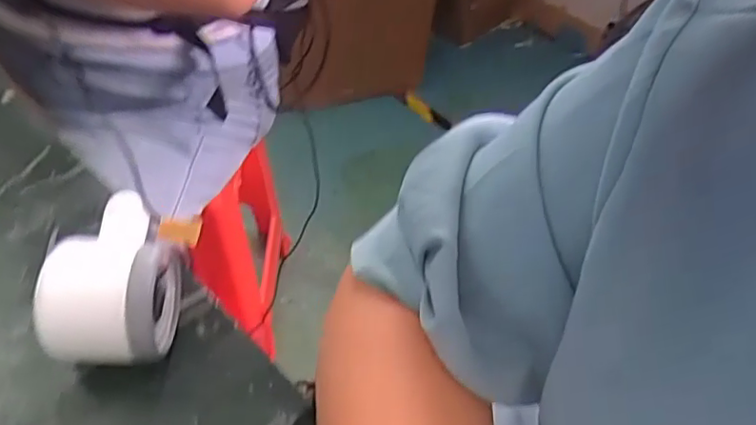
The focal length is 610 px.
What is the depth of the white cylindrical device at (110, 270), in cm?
31.6
